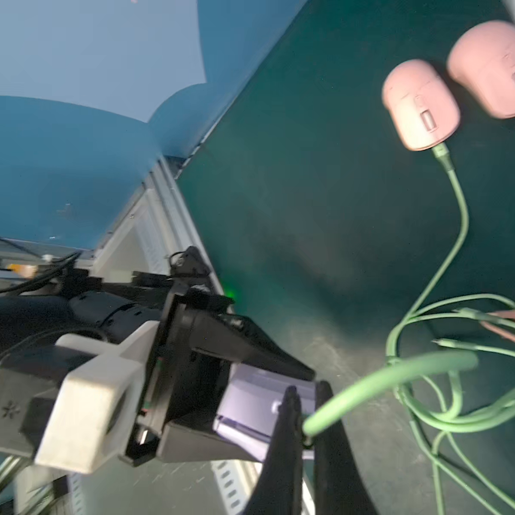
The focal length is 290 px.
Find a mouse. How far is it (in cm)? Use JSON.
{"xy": [417, 99], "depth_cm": 30.7}
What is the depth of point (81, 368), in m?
0.120
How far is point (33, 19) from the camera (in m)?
0.362
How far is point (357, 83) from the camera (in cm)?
38.7
